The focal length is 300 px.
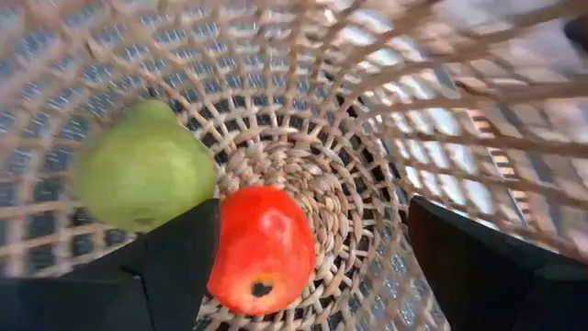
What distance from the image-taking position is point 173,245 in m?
0.07

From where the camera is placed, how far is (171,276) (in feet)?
0.23

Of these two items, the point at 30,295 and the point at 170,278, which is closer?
the point at 30,295

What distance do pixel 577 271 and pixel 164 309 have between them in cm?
8.6

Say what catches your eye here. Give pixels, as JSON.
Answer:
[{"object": "red apple", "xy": [262, 240]}, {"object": "green fruit", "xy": [142, 175]}]

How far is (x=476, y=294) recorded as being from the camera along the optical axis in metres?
0.07

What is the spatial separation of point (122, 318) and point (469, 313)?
7.9cm

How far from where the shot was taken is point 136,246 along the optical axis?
0.07 metres

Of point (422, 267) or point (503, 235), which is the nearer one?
point (503, 235)

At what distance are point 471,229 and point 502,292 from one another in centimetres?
1.7

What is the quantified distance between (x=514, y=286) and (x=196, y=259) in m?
0.08

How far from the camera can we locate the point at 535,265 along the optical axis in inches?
2.37

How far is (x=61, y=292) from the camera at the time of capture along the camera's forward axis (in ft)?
0.14

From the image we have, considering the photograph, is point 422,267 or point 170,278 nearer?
point 170,278

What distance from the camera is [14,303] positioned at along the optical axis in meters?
0.04

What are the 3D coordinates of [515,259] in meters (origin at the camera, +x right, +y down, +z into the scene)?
(0.047, 0.020, 0.062)

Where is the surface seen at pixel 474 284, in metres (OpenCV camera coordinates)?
(0.045, 0.030, 0.072)

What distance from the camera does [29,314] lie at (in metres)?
0.04
